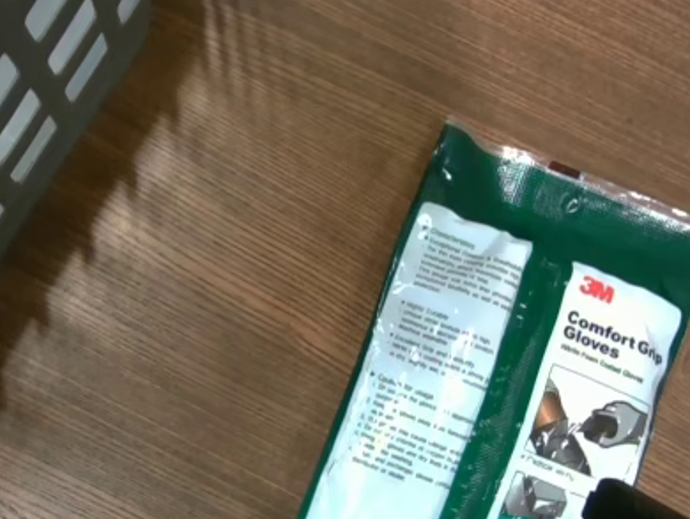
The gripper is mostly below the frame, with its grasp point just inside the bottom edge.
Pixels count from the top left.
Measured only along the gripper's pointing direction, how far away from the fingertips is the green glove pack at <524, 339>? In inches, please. 5.6 in
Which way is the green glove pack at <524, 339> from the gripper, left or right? right
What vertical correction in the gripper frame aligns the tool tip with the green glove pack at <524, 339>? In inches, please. 1.8 in down
